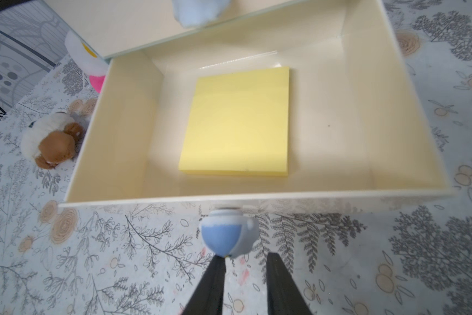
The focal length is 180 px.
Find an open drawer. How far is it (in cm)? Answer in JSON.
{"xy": [116, 130], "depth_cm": 12.9}
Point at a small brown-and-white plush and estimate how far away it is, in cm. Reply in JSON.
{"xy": [54, 141], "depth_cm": 25.0}
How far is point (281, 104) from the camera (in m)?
0.133
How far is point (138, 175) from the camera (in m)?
0.143
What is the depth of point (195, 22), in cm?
8.6
